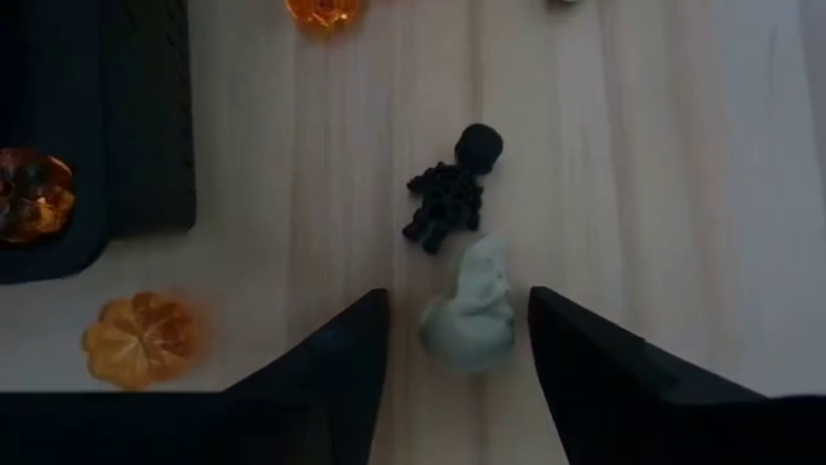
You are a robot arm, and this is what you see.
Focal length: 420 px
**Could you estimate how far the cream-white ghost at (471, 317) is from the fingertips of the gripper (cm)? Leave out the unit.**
1.5

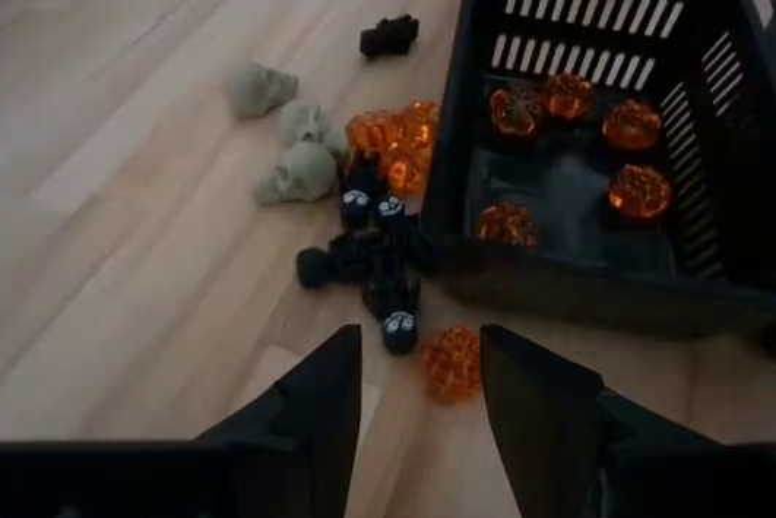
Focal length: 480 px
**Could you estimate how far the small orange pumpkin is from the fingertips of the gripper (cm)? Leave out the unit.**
4.7

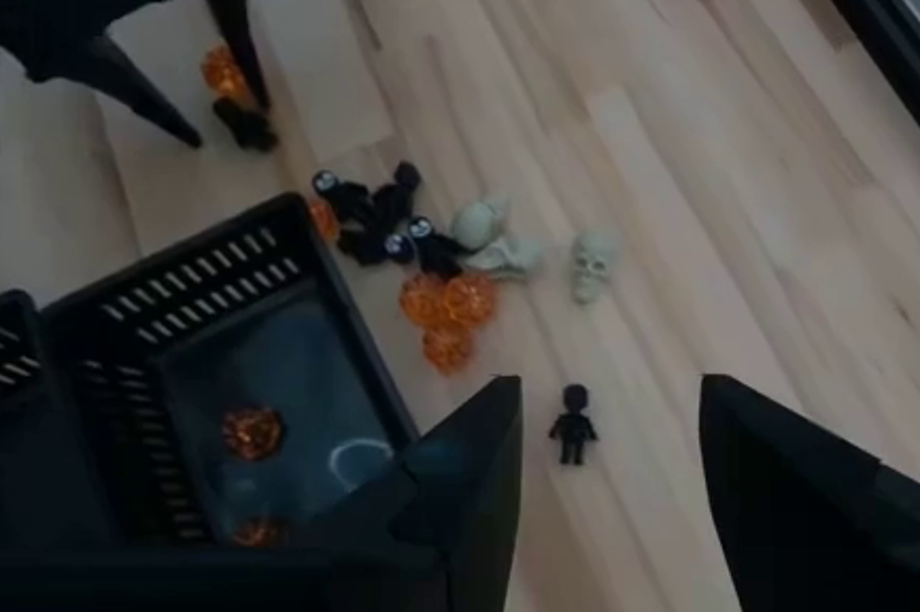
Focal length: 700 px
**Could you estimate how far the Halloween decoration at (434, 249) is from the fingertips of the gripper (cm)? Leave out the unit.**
22.7

